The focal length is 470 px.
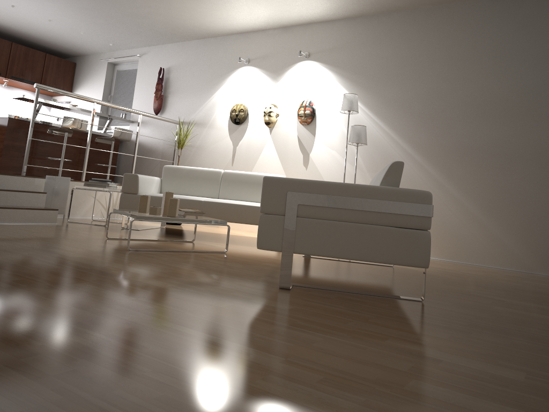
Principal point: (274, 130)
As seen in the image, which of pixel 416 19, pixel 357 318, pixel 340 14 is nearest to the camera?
pixel 357 318

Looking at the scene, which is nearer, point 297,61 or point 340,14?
point 340,14

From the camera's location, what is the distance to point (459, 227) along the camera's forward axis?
15.8 ft

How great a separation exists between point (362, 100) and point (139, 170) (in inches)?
153

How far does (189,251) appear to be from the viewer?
11.7 ft

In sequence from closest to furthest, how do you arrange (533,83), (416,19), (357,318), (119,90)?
(357,318) → (533,83) → (416,19) → (119,90)

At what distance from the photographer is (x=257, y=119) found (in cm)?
645

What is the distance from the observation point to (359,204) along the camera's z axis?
2449mm

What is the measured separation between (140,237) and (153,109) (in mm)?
3584

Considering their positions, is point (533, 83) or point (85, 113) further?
point (85, 113)

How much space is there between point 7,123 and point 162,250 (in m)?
4.08

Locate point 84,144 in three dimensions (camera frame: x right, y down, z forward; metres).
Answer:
(-2.94, 0.20, 7.28)

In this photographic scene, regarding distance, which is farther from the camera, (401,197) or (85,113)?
(85,113)

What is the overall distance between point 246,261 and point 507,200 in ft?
9.20

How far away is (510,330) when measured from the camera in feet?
6.60

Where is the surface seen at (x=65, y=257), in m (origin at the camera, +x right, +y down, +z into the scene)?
(-1.23, 0.75, 2.77)

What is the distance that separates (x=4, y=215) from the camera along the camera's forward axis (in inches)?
169

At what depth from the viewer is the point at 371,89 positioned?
18.4 ft

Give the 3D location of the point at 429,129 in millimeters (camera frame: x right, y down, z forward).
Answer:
(1697, -20, 5150)

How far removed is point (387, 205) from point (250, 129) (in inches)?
164

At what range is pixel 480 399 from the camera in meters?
1.21

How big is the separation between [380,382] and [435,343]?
20.9 inches

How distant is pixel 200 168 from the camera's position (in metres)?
5.50
